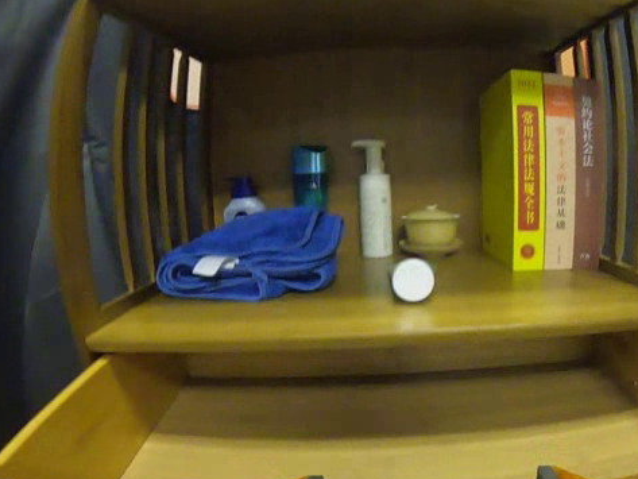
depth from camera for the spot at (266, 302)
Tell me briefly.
The spot at (266, 302) sits about 43.4 cm away.
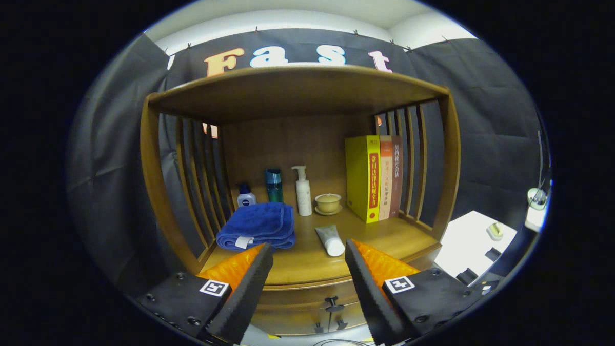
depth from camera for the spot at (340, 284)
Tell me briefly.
The spot at (340, 284) sits about 24.8 cm away.
